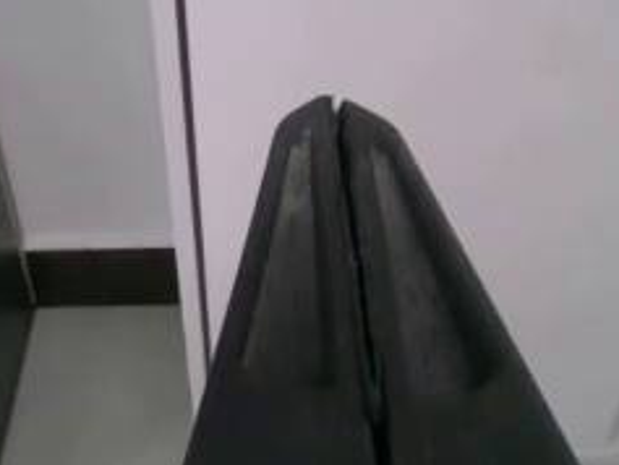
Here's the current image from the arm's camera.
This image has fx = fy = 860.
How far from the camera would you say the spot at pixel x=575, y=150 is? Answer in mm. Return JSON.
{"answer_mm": 386}
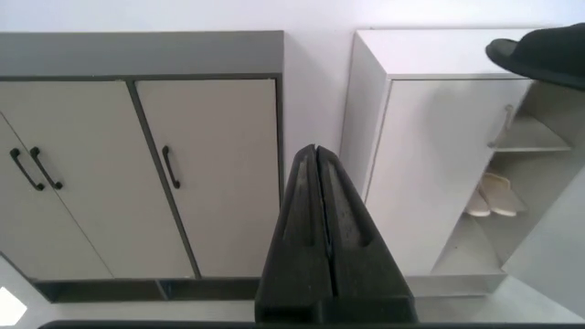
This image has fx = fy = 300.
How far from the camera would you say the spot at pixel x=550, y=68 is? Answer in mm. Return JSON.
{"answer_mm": 286}
